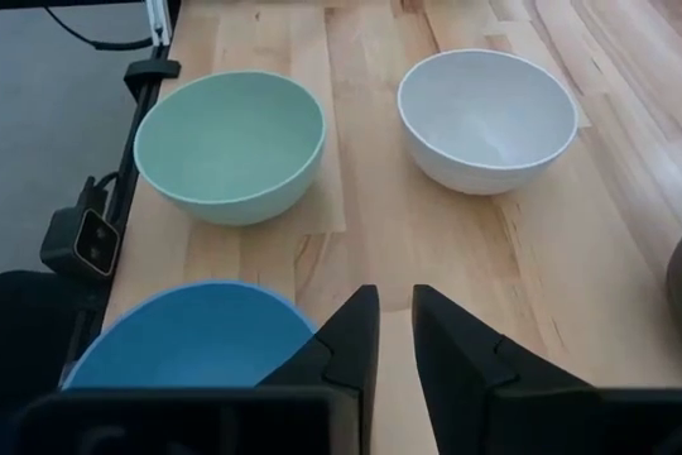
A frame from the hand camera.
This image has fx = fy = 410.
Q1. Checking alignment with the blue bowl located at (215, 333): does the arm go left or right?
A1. Left

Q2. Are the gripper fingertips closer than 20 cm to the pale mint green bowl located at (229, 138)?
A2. No

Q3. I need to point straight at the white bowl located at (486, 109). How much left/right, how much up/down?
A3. Right: 11 cm, up: 3 cm

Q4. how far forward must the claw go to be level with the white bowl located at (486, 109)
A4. 32 cm

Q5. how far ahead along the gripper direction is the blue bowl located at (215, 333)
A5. 13 cm

